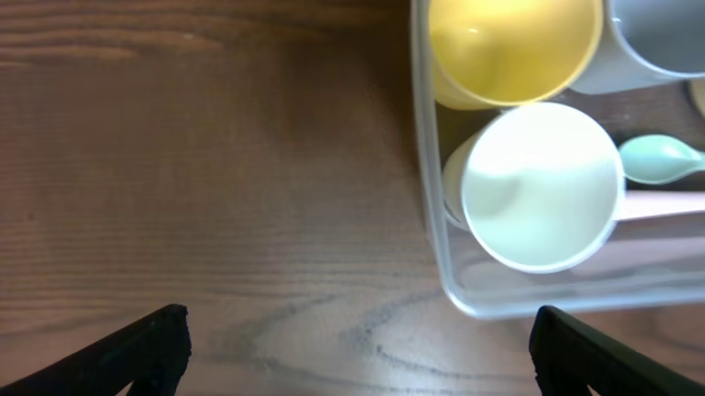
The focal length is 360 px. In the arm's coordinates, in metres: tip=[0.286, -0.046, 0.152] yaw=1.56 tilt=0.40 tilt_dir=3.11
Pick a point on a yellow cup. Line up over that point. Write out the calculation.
Yellow cup: at (514, 45)
Where the gripper would land: (352, 237)
Error right in the picture ~ 0.094 m
Error up in the picture ~ 0.120 m
Picture right, in the arm's axes = (cos(yaw), sin(yaw)) = (cos(1.56), sin(1.56)) = (0.011, 1.000)
Picture up, in the arm's axes = (-sin(yaw), cos(yaw)) = (-1.000, 0.011)
Move = error right * picture right + error up * picture up = 0.094 * (0.011, 1.000) + 0.120 * (-1.000, 0.011) = (-0.119, 0.095) m
Target = tip + move = (0.286, -0.046) + (-0.119, 0.095) = (0.167, 0.049) m
Length of the move = sqrt((-0.119)**2 + 0.095**2) = 0.152 m
Lined up before moving (within 0.02 m)? 0.152 >= 0.02, so no
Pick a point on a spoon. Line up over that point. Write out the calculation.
Spoon: at (659, 160)
Where the gripper would land: (352, 237)
Error right in the picture ~ 0.209 m
Error up in the picture ~ 0.057 m
Picture right, in the arm's axes = (cos(yaw), sin(yaw)) = (cos(1.56), sin(1.56)) = (0.011, 1.000)
Picture up, in the arm's axes = (-sin(yaw), cos(yaw)) = (-1.000, 0.011)
Move = error right * picture right + error up * picture up = 0.209 * (0.011, 1.000) + 0.057 * (-1.000, 0.011) = (-0.055, 0.210) m
Target = tip + move = (0.286, -0.046) + (-0.055, 0.210) = (0.231, 0.164) m
Length of the move = sqrt((-0.055)**2 + 0.210**2) = 0.217 m
Lined up before moving (within 0.02 m)? 0.217 >= 0.02, so no
